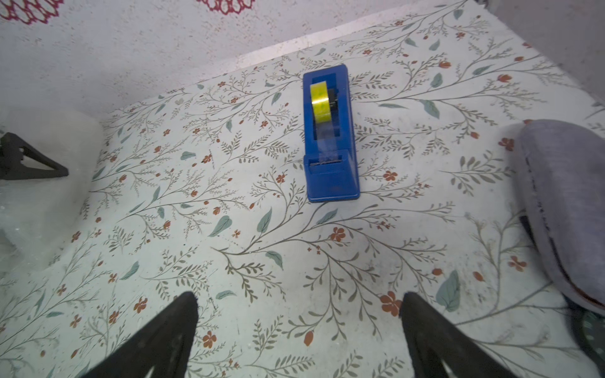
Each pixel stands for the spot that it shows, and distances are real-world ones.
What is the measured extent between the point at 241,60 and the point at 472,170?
1.560 feet

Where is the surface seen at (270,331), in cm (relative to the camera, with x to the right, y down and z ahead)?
(-2.8, 13.1, 20.3)

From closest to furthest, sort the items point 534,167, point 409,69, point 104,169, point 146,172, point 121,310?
point 534,167 → point 121,310 → point 409,69 → point 146,172 → point 104,169

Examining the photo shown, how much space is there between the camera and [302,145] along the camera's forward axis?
1.016ft

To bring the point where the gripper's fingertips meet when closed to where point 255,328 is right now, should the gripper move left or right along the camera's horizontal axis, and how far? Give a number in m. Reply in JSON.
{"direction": "left", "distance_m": 0.045}

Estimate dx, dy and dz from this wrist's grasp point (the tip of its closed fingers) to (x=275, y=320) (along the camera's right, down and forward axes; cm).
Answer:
(-2.5, 7.3, 11.2)

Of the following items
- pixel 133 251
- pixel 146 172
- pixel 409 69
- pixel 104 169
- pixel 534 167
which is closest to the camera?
pixel 534 167

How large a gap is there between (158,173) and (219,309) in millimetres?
254

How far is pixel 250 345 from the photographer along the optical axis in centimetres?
20.2

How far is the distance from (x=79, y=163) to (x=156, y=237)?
0.755ft

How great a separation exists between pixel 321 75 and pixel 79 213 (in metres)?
0.457

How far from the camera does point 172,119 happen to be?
43.8 centimetres

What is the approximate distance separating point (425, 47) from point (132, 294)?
541 mm

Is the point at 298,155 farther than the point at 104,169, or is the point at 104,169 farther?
the point at 104,169

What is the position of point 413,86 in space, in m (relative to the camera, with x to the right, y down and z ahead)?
(0.168, -0.136, 0.311)

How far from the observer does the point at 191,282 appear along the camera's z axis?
0.249 metres

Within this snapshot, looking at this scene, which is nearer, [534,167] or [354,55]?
[534,167]

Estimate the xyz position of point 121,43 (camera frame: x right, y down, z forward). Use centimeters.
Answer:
(-38.1, -28.3, 44.9)

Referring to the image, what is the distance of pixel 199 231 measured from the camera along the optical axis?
28.1 cm

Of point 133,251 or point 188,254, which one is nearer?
point 188,254

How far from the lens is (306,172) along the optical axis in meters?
0.213

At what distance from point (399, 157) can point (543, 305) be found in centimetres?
16.6

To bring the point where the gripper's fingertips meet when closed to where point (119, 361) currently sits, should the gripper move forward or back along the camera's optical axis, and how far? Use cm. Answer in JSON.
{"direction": "back", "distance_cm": 3.6}

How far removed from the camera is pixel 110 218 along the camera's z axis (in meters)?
0.339

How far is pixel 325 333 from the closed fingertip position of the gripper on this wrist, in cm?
12.4

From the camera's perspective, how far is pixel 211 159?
346 millimetres

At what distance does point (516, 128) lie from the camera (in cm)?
23.9
